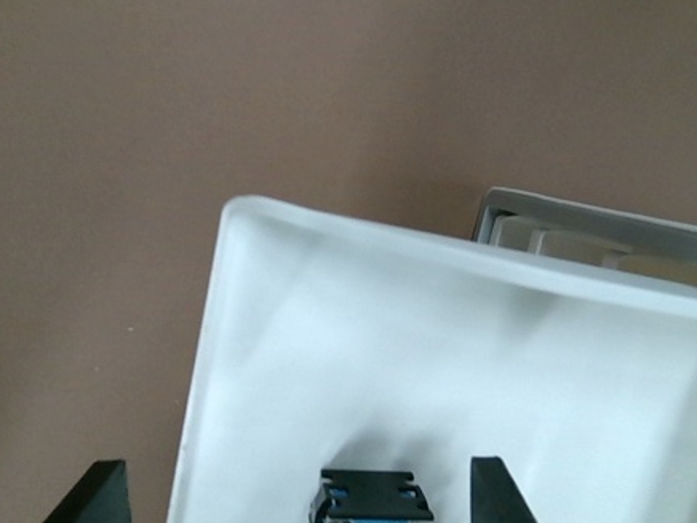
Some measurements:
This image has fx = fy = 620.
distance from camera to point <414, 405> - 21.0cm
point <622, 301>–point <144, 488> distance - 37.6cm
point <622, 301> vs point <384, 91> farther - Point <384, 91>
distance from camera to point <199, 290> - 40.4cm
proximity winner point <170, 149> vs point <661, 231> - Point <661, 231>
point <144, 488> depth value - 42.7cm
